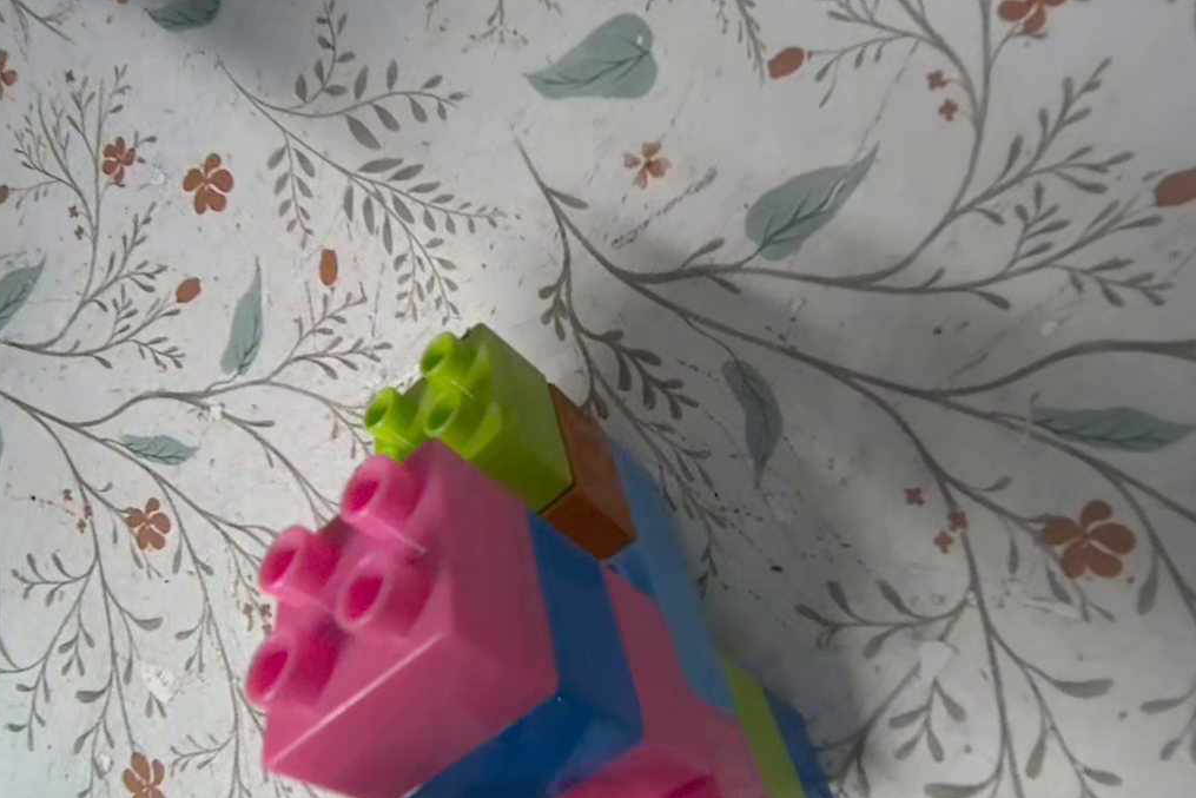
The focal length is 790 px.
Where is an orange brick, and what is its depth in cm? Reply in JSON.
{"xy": [586, 512], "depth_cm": 14.7}
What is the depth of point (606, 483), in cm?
15.7
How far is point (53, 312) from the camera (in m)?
0.247
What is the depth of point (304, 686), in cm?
9.3
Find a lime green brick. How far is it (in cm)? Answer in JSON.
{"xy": [475, 399], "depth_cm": 14.1}
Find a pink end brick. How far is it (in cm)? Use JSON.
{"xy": [404, 659], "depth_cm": 8.8}
